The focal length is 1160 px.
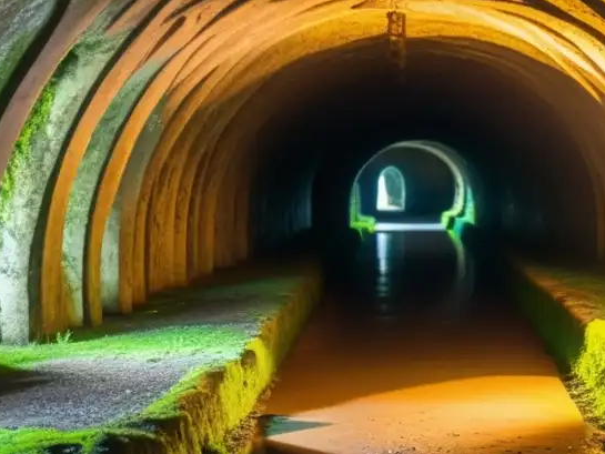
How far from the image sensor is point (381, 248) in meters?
32.2

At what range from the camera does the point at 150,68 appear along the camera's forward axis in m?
10.6

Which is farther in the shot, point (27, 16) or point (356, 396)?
point (356, 396)

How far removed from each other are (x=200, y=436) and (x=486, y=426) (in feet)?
8.57

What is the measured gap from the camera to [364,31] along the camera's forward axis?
14.3 meters

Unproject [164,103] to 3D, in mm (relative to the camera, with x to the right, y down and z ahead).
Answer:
(-1409, -1268, 12036)

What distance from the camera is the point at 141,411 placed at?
7508 mm

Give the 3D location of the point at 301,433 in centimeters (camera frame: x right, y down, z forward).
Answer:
(0, 162, 927)

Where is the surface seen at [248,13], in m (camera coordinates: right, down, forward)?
(-0.51, -1.98, 10.79)

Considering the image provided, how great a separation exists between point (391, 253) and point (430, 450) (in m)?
21.6

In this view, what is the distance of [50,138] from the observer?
9.95m

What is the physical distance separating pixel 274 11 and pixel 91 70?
2241 mm

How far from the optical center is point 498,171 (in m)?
28.8

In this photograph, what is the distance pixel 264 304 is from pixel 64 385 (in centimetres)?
502

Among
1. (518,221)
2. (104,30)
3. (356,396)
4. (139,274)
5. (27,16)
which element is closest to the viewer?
(27,16)

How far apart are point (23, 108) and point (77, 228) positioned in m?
2.73

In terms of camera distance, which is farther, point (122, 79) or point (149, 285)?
point (149, 285)

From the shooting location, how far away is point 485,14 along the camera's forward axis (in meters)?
12.2

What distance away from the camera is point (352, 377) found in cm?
1186

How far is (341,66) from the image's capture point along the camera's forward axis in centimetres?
1738

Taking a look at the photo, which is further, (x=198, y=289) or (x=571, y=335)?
(x=198, y=289)

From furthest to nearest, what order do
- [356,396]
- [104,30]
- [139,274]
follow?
[139,274] > [356,396] > [104,30]

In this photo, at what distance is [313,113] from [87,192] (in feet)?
35.3
